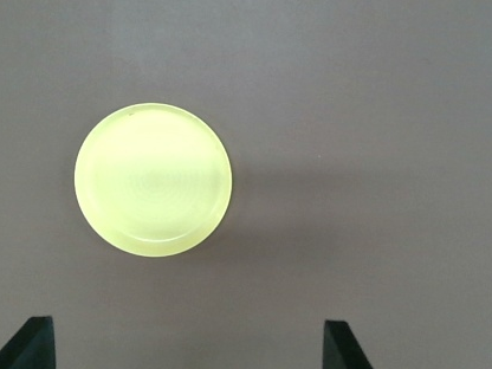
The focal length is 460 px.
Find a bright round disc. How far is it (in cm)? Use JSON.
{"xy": [154, 179], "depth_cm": 55.5}
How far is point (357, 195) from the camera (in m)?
0.564
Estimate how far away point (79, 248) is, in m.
0.571
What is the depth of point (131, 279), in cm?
57.7
